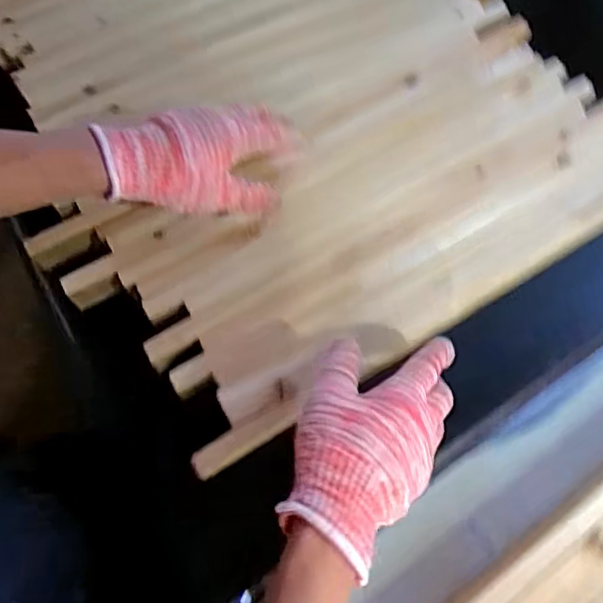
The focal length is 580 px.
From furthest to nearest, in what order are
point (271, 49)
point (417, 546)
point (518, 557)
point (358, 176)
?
point (271, 49), point (358, 176), point (417, 546), point (518, 557)

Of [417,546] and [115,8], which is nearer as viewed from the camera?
[417,546]

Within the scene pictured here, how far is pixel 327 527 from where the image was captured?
1.140 ft

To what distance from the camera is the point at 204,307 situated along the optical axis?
50.4 cm

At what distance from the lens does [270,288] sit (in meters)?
0.508

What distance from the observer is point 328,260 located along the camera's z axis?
1.704ft

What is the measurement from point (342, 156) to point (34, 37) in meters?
0.353

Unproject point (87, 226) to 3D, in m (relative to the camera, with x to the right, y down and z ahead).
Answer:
(-0.193, -0.069, 0.536)

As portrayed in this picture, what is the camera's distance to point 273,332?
19.55 inches

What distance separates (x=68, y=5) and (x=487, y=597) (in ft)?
2.303

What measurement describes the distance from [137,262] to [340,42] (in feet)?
1.094

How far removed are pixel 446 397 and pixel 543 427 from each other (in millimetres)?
126

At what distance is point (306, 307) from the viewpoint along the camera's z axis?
503mm

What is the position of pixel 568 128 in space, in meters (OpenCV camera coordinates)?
(0.269, -0.175, 0.559)

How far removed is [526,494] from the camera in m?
0.475

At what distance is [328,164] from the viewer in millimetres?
556

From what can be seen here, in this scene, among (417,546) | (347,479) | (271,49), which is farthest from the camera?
(271,49)

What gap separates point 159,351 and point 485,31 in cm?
48.3

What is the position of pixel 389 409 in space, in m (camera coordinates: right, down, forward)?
(0.059, 0.071, 0.388)

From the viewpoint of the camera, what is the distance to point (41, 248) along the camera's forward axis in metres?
0.529

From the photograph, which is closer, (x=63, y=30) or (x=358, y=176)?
(x=358, y=176)

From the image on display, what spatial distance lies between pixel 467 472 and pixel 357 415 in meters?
0.160

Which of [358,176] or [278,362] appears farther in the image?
[358,176]
